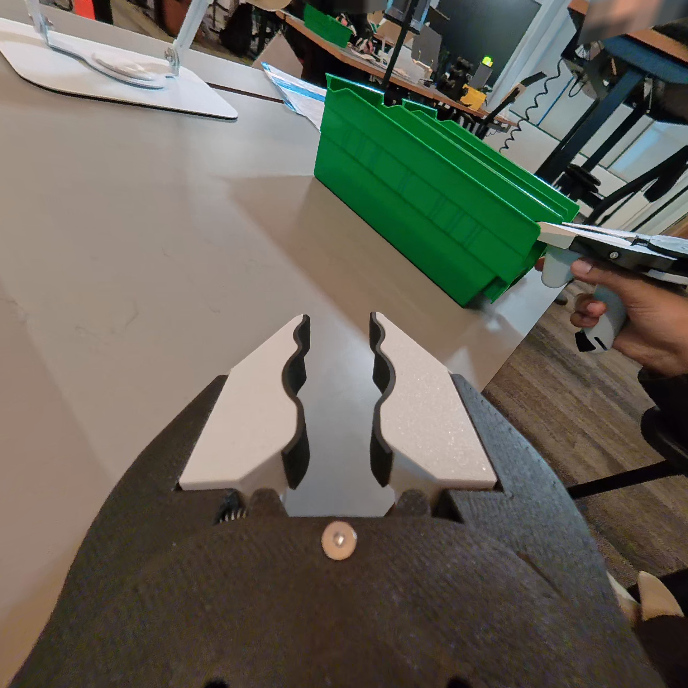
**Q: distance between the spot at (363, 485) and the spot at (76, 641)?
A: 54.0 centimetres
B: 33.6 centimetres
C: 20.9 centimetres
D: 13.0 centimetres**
D: 13.0 centimetres

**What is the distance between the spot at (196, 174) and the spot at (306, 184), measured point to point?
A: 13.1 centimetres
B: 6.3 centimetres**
A: 13.1 centimetres

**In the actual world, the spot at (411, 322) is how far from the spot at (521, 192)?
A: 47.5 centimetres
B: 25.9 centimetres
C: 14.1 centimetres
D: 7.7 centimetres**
B: 25.9 centimetres

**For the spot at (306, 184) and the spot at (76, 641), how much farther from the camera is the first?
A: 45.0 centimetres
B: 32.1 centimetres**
B: 32.1 centimetres

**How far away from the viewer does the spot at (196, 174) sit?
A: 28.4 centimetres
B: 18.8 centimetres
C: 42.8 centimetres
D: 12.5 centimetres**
A: 28.4 centimetres

